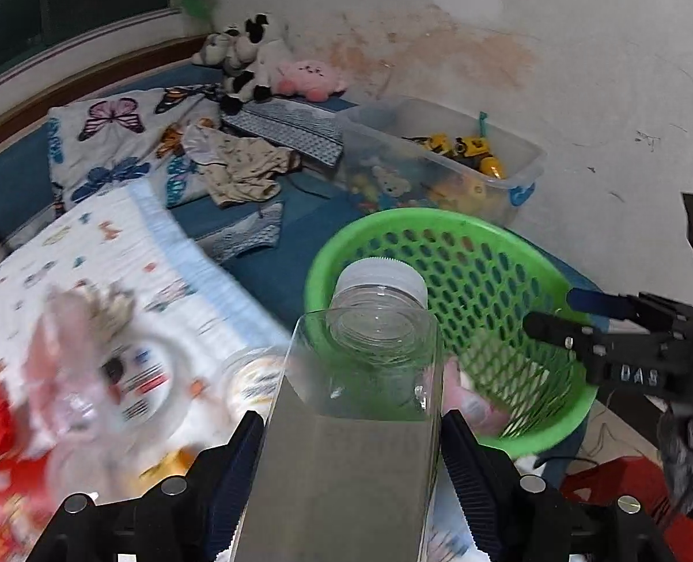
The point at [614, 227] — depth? 69 cm
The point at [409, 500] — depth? 8 cm
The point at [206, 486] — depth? 7 cm
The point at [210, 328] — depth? 27 cm
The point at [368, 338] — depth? 11 cm
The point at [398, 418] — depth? 9 cm
